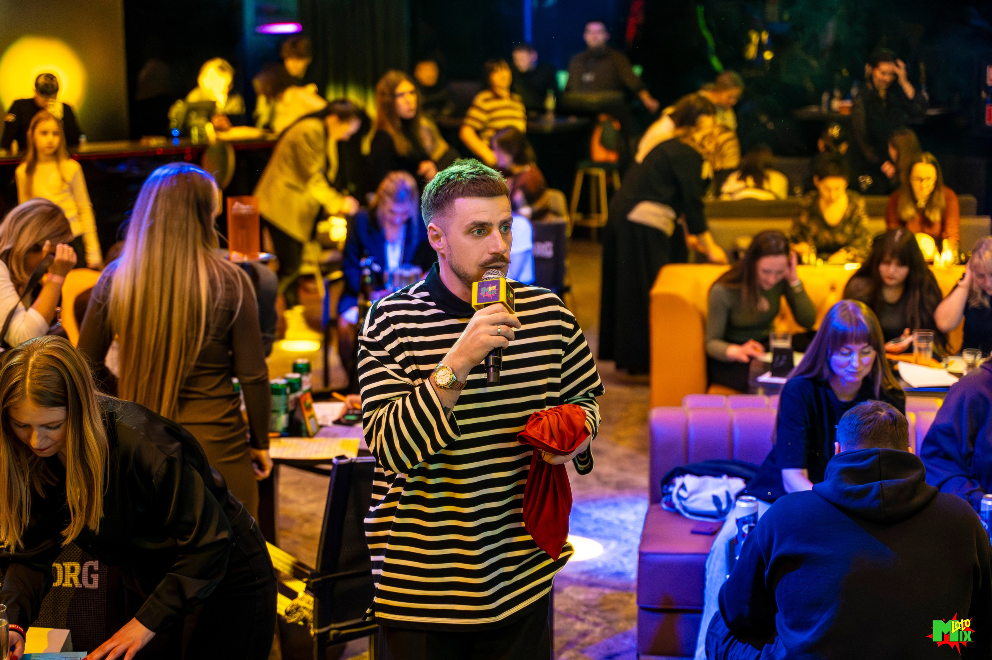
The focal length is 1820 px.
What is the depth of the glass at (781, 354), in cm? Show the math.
Edges: (780, 332), (782, 377)
Real span ≈ 18.4 cm
Apparent span = √((782 - 780)² + (377 - 332)²) = 45 px
Distance from the camera = focal length × real span / apparent span = 1820 × 18.4 / 45 = 744.2 cm
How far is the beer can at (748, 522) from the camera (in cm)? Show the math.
Edges: (739, 496), (738, 556)
Real span ≈ 17.1 cm
Apparent span = √((739 - 738)² + (556 - 496)²) = 60 px
Distance from the camera = focal length × real span / apparent span = 1820 × 17.1 / 60 = 518.7 cm
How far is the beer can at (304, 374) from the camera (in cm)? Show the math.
Edges: (301, 358), (304, 392)
Real span ≈ 12.0 cm
Apparent span = √((304 - 301)² + (392 - 358)²) = 34 px
Distance from the camera = focal length × real span / apparent span = 1820 × 12.0 / 34 = 642.4 cm
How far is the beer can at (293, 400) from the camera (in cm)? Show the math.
Edges: (288, 372), (293, 420)
Real span ≈ 17.0 cm
Apparent span = √((293 - 288)² + (420 - 372)²) = 48 px
Distance from the camera = focal length × real span / apparent span = 1820 × 17.0 / 48 = 644.6 cm
